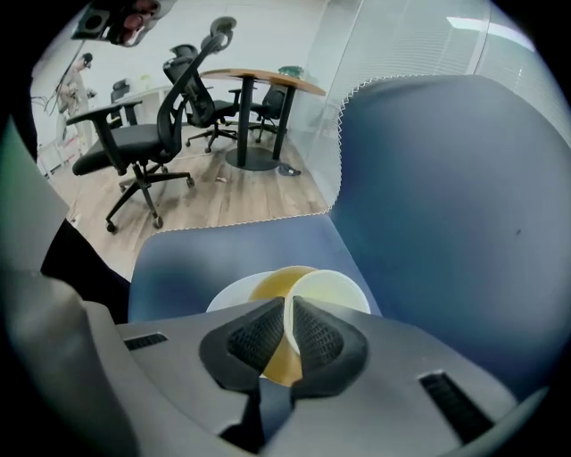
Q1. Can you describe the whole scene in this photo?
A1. A gripper with dark, ridged fingers reaches toward some round white and yellow dishes or cups on a blue padded seat. Behind it is an office-like room with black swivel chairs, a wooden-topped table, a wood-look floor and pale walls.

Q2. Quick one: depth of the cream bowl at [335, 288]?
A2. 12.9cm

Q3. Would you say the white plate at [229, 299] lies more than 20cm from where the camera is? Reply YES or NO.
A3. NO

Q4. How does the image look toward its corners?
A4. Dark, with a rounded fisheye border

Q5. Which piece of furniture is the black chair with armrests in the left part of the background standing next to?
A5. A table with a wooden top

